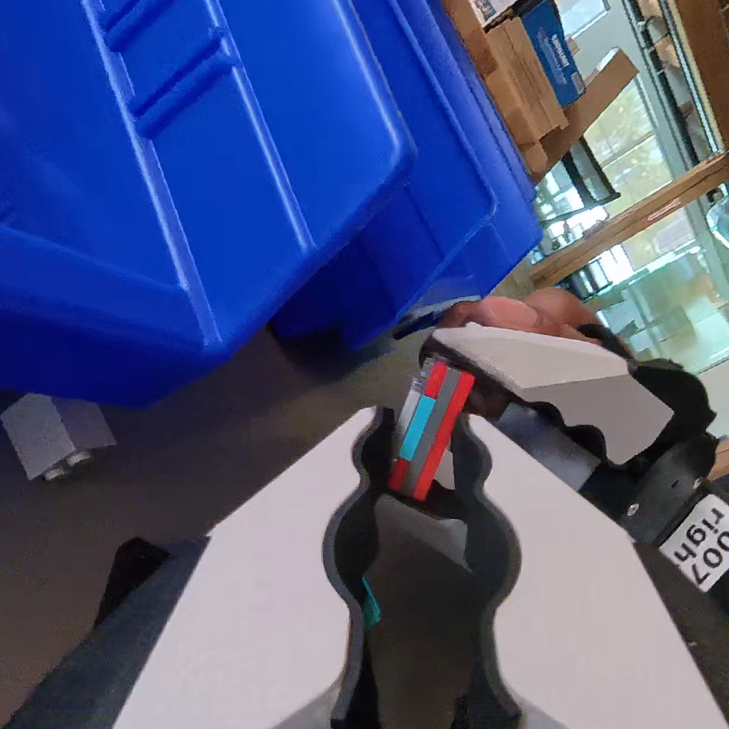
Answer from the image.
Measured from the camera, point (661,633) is 70 millimeters away.
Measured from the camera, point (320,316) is 252 millimeters away.
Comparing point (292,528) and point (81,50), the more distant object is point (81,50).
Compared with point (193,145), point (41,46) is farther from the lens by 23 millimeters.
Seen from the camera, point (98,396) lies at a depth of 129 millimeters.
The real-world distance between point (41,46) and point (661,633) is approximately 180 millimeters.
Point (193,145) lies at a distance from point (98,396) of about 56 millimeters.
